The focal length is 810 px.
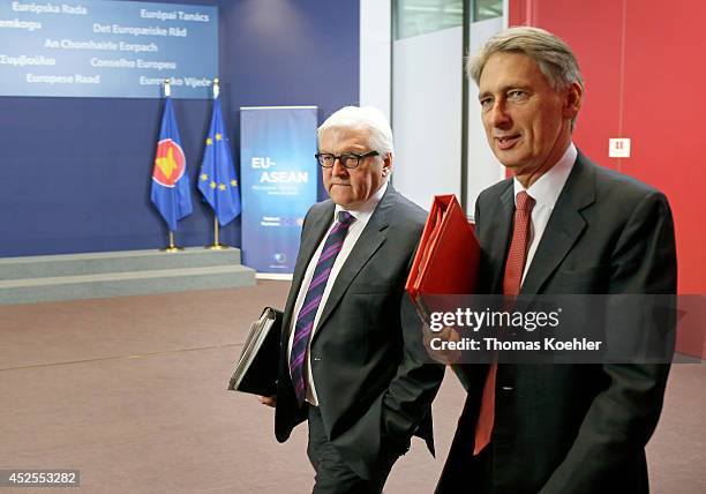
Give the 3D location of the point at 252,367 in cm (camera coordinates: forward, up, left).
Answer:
(226, -33, 28)

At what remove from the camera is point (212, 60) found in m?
9.52

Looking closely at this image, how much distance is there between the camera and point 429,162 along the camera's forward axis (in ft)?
32.7

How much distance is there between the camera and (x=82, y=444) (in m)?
4.13

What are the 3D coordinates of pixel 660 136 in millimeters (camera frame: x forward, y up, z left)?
(6105, 827, -2306)

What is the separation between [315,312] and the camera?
222cm

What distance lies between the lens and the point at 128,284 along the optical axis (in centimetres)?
841

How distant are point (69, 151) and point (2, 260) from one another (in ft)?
4.54

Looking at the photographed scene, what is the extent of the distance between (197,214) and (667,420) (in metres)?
6.38

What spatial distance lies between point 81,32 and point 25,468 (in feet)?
20.5

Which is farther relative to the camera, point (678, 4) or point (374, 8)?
point (374, 8)

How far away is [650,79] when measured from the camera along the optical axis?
6152 mm

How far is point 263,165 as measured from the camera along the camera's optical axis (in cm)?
941

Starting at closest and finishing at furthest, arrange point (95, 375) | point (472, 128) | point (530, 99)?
1. point (530, 99)
2. point (95, 375)
3. point (472, 128)

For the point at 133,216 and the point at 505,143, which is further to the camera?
the point at 133,216

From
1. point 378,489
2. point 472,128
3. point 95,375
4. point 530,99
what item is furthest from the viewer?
point 472,128

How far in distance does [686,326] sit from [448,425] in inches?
128

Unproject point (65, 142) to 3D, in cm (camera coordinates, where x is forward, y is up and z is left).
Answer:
(897, 115, 317)

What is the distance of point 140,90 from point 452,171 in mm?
3702

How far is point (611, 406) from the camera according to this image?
1.22 meters

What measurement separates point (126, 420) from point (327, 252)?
2702 mm

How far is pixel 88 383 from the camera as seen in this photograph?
5.27 m

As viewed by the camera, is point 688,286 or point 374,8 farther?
point 374,8
